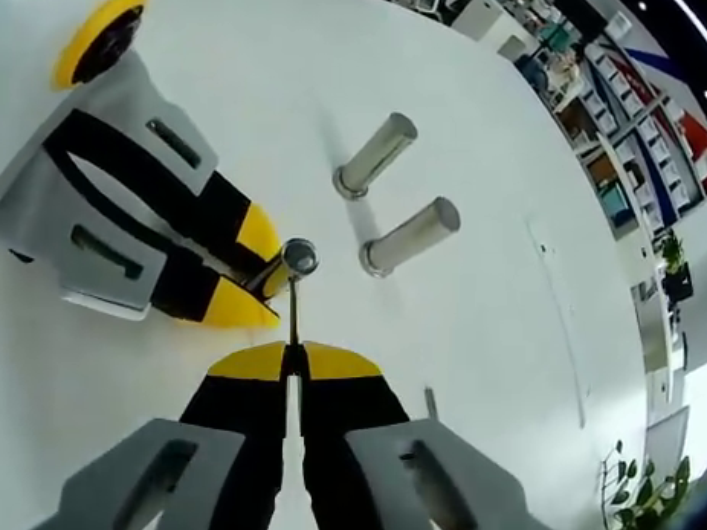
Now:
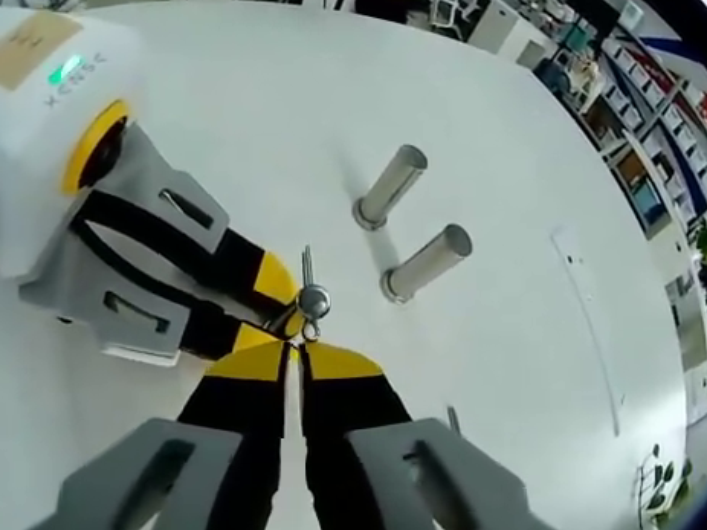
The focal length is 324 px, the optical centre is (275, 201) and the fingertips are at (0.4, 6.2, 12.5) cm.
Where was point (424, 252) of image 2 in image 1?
[406, 226]
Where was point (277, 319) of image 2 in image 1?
[256, 277]
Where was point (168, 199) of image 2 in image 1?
[156, 131]
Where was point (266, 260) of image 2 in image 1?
[251, 211]
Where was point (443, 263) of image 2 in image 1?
[427, 238]
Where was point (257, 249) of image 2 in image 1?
[243, 198]
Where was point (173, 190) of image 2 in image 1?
[162, 121]
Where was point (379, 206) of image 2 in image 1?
[361, 176]
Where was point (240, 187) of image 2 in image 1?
[223, 139]
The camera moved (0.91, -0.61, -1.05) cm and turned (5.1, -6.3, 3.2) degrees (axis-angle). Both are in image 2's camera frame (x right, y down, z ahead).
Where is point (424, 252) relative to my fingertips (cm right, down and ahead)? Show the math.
Match in image 1: (406, 226)
Lens distortion: too large to triangulate
Estimated depth ≈ 16.1 cm
Right of the camera ≈ 8.1 cm
Down from the camera ≈ 2.8 cm
Offset = (right, down, depth) − fingertips = (8.1, 2.8, 16.1) − (0.4, 6.2, 12.5) = (7.7, -3.4, 3.6) cm
Between the fingers? no
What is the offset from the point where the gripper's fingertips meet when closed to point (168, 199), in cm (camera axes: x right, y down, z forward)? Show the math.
Match in image 1: (156, 131)
Lens distortion: too large to triangulate
Estimated depth ≈ 13.2 cm
Right of the camera = (x − centre x) × depth / focal length = (168 − 275) × 13.2 / 324 = -4.4 cm
Down from the camera = (y − centre y) × depth / focal length = (199 − 201) × 13.2 / 324 = -0.1 cm
Offset = (right, down, depth) − fingertips = (-4.4, -0.1, 13.2) − (0.4, 6.2, 12.5) = (-4.8, -6.3, 0.7) cm
Between the fingers? no
